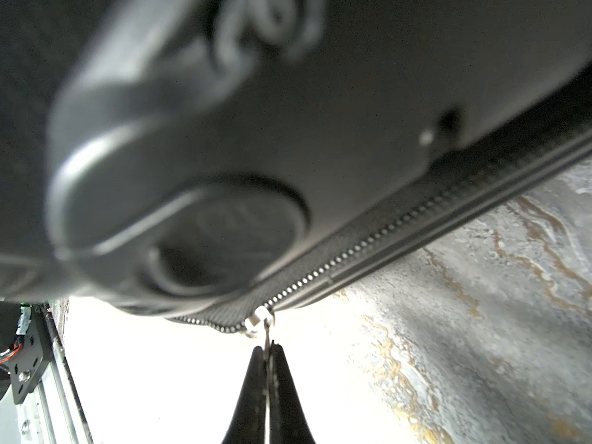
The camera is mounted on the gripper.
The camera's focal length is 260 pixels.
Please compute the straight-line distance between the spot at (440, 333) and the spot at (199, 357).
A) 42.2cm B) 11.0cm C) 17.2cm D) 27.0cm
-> C) 17.2cm
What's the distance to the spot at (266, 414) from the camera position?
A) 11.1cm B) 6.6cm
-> B) 6.6cm
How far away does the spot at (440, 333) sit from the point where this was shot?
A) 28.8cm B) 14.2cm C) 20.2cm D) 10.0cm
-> B) 14.2cm
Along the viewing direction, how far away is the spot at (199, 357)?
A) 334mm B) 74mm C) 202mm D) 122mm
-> C) 202mm
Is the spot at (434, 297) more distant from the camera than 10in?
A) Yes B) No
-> B) No
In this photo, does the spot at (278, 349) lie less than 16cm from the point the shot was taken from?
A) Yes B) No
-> A) Yes
